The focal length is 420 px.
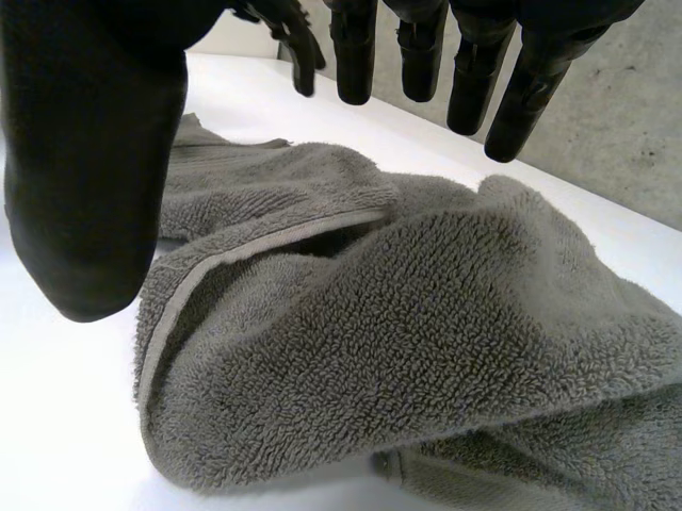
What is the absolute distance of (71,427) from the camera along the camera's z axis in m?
0.198

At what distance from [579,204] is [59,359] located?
0.607 metres

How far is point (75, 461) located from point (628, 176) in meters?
0.698

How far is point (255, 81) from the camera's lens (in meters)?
0.753

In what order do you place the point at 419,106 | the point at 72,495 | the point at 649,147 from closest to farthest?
the point at 72,495, the point at 649,147, the point at 419,106

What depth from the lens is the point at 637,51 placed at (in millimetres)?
550

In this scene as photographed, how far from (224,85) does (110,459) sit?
631 mm

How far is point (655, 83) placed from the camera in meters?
0.545

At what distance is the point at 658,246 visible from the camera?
1.660ft

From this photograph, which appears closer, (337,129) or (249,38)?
(337,129)

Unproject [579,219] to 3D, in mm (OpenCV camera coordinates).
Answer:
(305, -41, 526)

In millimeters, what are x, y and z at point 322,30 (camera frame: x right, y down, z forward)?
(-32, -478, 899)

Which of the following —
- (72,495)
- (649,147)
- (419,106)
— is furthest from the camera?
(419,106)

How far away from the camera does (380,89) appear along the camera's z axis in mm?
838

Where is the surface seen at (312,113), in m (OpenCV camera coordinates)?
(-0.038, -0.218, 0.658)

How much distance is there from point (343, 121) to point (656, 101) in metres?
0.426

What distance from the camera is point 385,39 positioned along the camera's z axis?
0.803 meters

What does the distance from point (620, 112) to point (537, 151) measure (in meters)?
0.120

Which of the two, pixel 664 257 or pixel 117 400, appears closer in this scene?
pixel 117 400

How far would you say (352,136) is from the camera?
0.599 metres

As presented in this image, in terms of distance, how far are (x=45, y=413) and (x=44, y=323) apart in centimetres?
6.0

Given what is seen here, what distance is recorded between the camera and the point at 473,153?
66.3 centimetres

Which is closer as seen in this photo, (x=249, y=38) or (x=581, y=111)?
(x=581, y=111)
